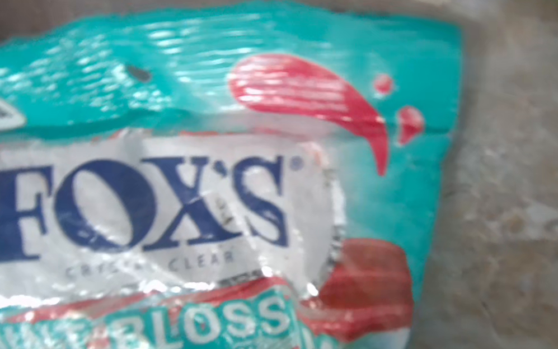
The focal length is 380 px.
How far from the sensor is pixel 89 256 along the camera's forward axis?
0.265 feet

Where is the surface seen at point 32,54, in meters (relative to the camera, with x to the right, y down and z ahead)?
(-0.041, -0.019, 0.073)

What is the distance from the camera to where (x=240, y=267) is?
0.255 ft

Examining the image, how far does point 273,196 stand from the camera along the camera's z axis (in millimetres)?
70

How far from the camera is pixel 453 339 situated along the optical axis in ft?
0.27

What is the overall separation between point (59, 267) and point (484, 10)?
3.56 inches

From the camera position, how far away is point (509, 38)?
5.6cm

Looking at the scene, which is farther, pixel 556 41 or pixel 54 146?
pixel 54 146

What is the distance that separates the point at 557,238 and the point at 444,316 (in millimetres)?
30

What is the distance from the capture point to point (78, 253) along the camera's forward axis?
8.1 centimetres

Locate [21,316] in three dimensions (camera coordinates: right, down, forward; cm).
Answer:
(-5.2, 2.8, 8.9)

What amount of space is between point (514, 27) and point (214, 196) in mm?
58

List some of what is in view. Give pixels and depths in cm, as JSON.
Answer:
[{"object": "teal packet", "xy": [159, 201], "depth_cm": 7.5}]

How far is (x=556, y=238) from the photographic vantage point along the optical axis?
6.3 cm

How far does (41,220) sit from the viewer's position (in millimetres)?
80
